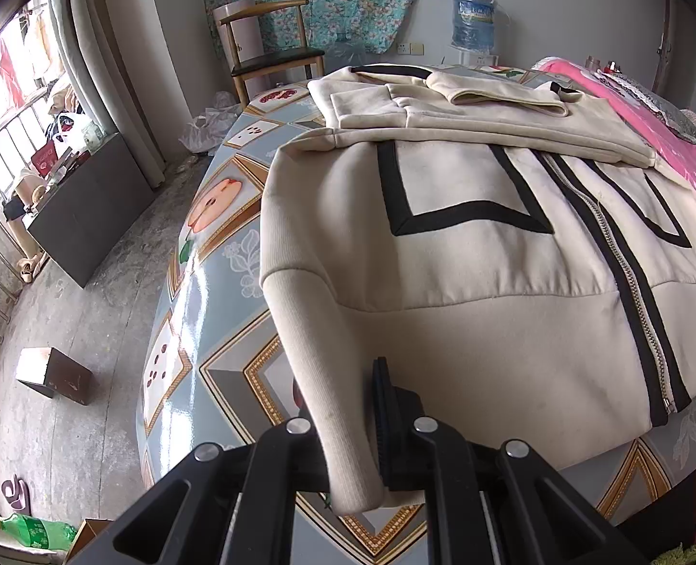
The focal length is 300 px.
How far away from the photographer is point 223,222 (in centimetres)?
21.6

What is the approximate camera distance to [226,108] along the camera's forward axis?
4.201 ft

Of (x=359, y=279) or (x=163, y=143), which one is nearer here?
(x=359, y=279)

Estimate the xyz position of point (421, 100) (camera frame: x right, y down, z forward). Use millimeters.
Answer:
(81, -206, 279)

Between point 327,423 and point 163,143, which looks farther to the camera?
point 163,143

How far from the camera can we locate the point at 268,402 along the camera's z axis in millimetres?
128

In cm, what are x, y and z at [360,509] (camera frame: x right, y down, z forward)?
(0.3, 5.6, 5.8)

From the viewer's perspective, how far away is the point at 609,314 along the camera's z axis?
11.9 cm

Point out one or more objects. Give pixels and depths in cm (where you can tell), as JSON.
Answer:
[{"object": "glossy fruit-patterned table cover", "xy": [201, 282], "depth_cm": 18.3}, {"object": "wooden chair", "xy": [269, 53]}, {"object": "water bottle", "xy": [475, 18]}]

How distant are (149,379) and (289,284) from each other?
14.9 centimetres

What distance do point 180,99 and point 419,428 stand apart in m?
1.67

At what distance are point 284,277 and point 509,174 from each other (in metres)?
0.20

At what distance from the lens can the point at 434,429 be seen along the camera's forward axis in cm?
7.1

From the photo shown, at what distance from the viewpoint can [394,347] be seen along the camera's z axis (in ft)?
0.42

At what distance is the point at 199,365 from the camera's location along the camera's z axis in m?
0.14

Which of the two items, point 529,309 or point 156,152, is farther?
point 156,152

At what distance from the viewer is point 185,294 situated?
0.18 metres

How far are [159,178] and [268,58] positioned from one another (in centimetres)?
77.5
